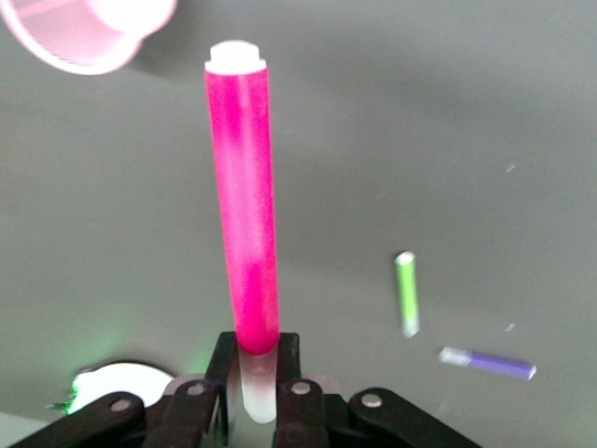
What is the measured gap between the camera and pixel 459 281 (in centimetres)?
51.0

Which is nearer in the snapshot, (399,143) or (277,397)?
(277,397)

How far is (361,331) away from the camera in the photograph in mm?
572

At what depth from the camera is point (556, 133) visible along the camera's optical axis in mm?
394

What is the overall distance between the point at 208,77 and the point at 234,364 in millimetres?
95

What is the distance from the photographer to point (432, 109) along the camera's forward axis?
0.386 metres

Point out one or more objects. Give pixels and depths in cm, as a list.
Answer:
- pink marker (242, 211): 12.2 cm
- pink cup (87, 2): 33.7 cm

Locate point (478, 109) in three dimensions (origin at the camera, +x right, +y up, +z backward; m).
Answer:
(0.162, 0.103, -0.384)

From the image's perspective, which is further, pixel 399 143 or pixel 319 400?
pixel 399 143

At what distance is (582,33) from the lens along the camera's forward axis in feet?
1.124

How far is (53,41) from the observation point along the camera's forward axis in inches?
11.38

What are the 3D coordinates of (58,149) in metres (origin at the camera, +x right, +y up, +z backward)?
(-0.247, 0.077, -0.428)

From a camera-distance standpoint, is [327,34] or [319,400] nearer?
[319,400]

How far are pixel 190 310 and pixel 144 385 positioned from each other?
0.505 ft

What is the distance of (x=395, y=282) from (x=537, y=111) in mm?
237

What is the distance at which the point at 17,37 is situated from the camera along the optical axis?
36.4 cm

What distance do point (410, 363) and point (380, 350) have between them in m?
0.051

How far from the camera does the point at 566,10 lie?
1.093 ft
